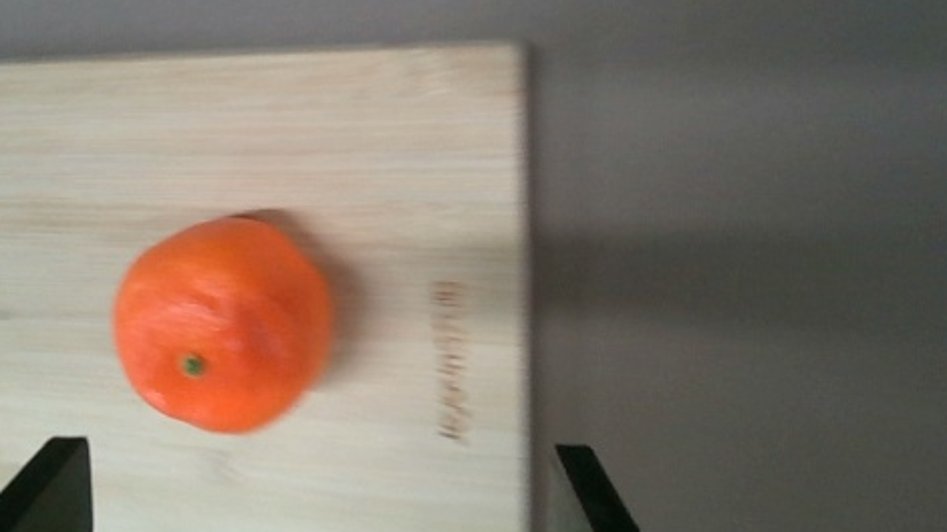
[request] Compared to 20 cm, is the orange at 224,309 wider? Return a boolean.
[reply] False
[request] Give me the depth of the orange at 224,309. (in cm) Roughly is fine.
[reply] 25
